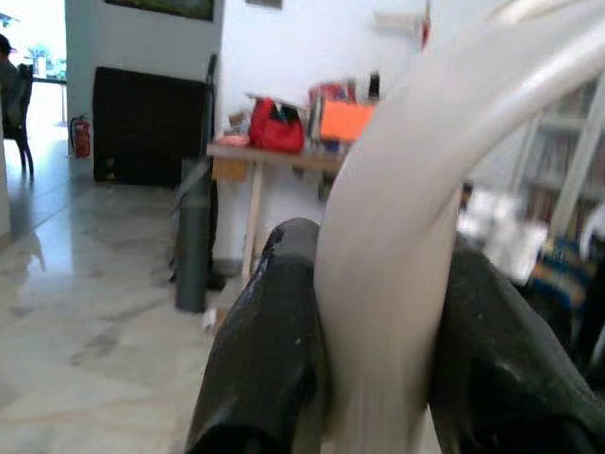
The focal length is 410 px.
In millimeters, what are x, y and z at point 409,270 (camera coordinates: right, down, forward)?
(16, 7, 62)

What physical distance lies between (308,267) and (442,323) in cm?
2.4

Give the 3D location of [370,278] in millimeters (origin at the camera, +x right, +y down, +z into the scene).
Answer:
(10, 8, 62)

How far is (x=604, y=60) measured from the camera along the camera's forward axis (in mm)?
62

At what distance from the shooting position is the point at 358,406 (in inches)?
2.62

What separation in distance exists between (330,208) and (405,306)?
0.063 ft

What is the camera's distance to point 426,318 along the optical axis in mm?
65

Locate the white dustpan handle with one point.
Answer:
[407,221]

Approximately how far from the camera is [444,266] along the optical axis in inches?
2.51

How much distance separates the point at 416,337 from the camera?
0.211 feet

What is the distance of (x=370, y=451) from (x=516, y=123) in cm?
6.2

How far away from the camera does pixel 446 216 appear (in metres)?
0.062

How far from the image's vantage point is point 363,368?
0.064m

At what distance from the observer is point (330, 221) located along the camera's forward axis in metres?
0.063
